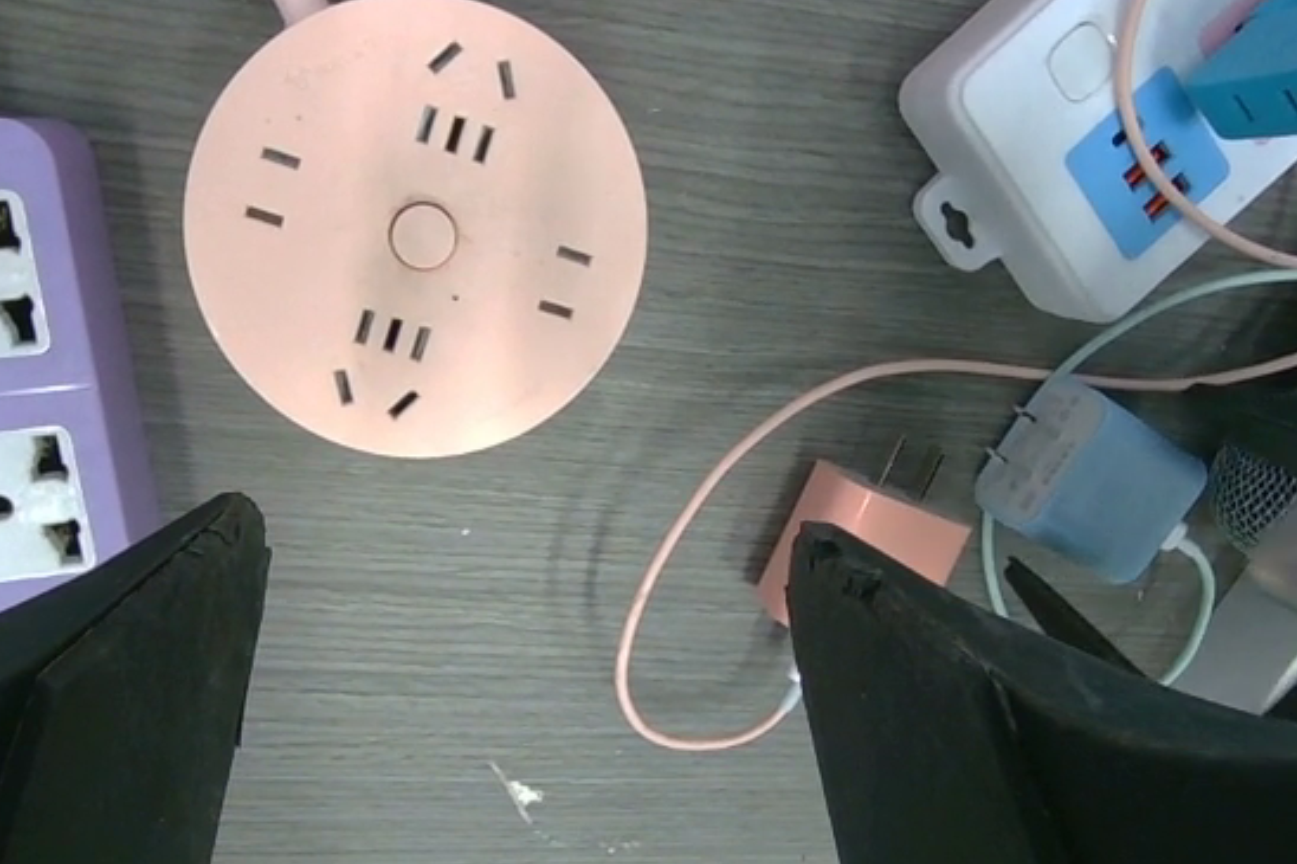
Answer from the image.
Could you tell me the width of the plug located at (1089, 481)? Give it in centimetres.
5.0
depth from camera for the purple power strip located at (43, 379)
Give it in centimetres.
21.4
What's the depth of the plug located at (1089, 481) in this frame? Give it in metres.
0.264
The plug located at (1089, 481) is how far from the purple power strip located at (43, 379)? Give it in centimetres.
25.3
